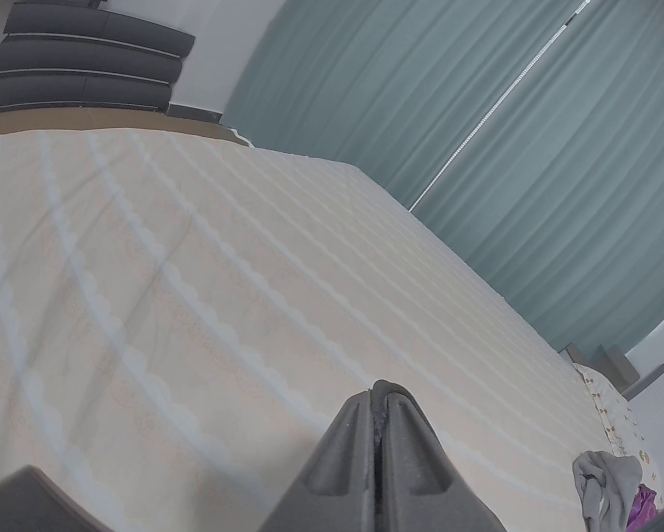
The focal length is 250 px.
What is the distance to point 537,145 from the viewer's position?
0.905m

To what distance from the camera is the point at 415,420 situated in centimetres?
6.9

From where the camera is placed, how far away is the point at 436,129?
3.702 feet

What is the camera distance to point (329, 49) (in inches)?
49.66

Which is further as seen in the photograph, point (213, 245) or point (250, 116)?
point (250, 116)

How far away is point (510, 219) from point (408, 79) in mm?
932

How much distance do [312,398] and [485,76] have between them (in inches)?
59.28

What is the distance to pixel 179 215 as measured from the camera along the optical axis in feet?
0.950

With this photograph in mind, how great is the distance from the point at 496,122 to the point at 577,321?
1.233 m

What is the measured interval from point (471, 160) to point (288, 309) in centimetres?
125.2

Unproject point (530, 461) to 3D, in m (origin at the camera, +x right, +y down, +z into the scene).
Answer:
(0.301, 0.319, 0.252)

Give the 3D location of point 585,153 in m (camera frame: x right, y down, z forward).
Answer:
(1.227, -0.587, 0.782)

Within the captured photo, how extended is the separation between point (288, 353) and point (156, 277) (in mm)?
144

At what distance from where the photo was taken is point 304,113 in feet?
4.787

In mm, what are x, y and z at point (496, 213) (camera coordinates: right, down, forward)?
(841, -282, 1102)

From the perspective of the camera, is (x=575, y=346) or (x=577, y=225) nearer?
(x=577, y=225)

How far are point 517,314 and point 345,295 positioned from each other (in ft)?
3.062

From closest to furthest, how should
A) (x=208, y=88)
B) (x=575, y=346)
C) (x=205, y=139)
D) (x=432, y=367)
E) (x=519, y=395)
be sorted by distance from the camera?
(x=432, y=367) < (x=519, y=395) < (x=205, y=139) < (x=575, y=346) < (x=208, y=88)

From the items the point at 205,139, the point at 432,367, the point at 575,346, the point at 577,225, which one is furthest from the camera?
the point at 575,346

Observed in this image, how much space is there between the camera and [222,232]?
31.2 cm

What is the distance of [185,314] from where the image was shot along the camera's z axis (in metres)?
0.208

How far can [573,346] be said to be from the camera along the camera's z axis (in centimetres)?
105.8

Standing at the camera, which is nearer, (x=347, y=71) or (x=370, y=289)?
(x=370, y=289)
